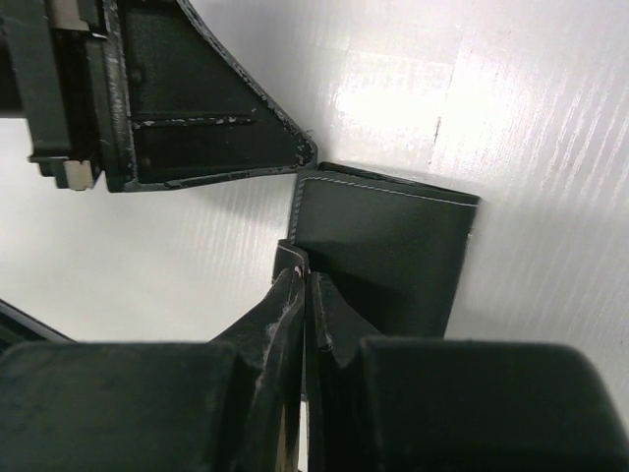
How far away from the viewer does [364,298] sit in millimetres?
168

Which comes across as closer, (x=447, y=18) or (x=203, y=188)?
(x=447, y=18)

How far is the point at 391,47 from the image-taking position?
0.556 feet

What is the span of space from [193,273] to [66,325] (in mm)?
126

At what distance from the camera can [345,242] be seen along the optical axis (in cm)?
16.8

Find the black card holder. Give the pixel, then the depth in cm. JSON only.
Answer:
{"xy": [389, 247], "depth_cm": 16.2}

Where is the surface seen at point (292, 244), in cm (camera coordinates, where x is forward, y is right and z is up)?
(17.1, -0.9, -0.5)

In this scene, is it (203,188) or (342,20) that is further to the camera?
(203,188)

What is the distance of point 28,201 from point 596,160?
34.0 centimetres

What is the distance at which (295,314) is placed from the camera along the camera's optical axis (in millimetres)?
98

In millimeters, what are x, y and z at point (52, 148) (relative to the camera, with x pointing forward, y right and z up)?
(118, -80, 26)

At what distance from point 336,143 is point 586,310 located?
0.414 feet

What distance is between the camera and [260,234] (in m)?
0.205

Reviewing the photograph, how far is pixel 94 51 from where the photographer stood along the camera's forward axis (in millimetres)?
119

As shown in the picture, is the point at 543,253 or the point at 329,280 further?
the point at 543,253

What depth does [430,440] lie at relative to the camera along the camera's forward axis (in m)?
0.029

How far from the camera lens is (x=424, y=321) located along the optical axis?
0.163m
